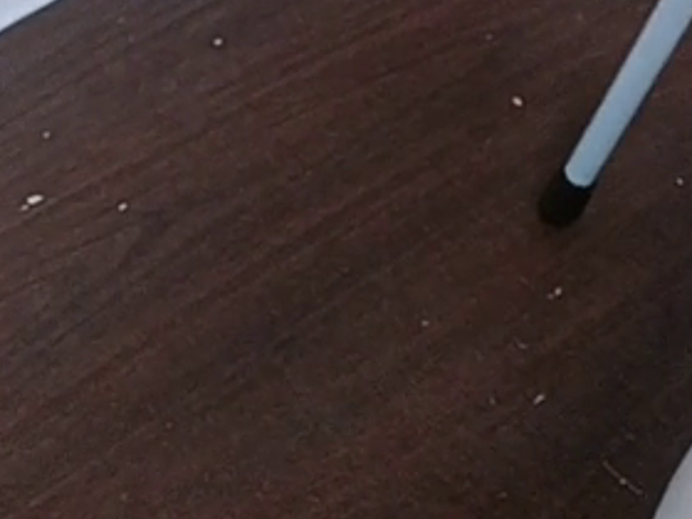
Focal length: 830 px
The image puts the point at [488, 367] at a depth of 31.5cm.
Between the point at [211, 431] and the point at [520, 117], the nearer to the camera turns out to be the point at [211, 431].
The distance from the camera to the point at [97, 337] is 35.7cm.
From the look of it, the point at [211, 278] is 36.5cm from the camera.
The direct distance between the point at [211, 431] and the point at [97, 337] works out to 7.5cm.
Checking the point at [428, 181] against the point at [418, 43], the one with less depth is the point at [428, 181].
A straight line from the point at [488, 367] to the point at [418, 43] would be 19.9cm long.
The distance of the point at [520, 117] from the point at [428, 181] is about 5.8cm.
